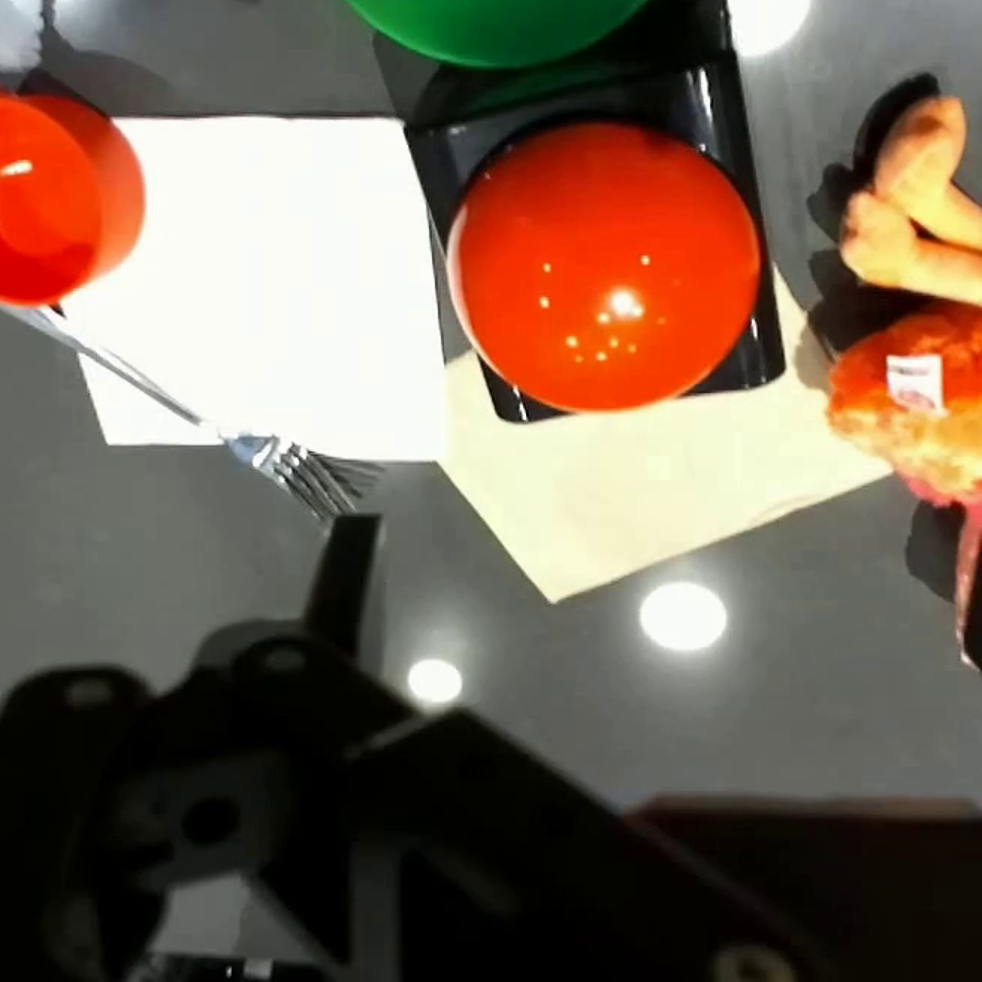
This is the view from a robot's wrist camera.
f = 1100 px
Operator: Is an orange button in the frame?
Robot: yes
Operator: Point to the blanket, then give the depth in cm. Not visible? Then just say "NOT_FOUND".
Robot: NOT_FOUND
